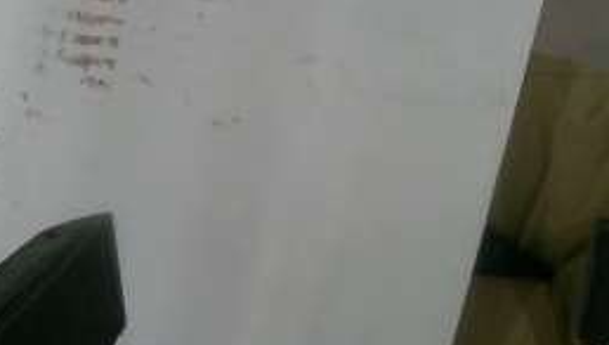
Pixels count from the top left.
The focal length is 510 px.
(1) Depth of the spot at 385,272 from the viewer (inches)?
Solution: 11.5 inches.
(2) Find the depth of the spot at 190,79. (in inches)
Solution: 11.0 inches.
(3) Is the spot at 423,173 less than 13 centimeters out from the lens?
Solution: No.
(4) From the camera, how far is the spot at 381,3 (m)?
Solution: 0.288 meters.
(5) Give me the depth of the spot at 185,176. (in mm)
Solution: 280 millimeters.
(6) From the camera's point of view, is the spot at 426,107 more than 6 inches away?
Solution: Yes.
